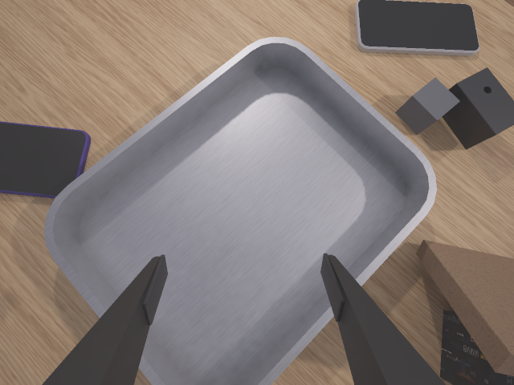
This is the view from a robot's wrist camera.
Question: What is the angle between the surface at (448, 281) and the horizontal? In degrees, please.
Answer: 89°

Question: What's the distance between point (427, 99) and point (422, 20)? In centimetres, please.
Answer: 12.5 centimeters

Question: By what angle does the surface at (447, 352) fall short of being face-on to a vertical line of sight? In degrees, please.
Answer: 90°

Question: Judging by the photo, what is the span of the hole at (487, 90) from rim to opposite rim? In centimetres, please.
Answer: 0.8 centimeters

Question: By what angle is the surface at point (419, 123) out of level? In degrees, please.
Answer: 90°

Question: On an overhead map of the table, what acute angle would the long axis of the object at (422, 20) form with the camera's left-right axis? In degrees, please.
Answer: 1°

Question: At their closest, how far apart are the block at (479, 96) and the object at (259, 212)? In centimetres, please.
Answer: 7.6 centimeters

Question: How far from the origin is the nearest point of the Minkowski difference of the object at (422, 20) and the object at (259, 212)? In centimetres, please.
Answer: 7.4 centimeters

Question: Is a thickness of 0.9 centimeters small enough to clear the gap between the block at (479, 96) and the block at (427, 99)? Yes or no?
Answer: no

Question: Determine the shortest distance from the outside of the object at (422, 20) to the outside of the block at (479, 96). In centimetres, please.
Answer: 4.3 centimeters

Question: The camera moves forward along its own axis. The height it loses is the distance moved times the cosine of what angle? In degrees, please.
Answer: 13°

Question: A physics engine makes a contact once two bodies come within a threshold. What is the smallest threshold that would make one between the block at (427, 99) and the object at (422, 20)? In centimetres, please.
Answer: 5.4 centimeters

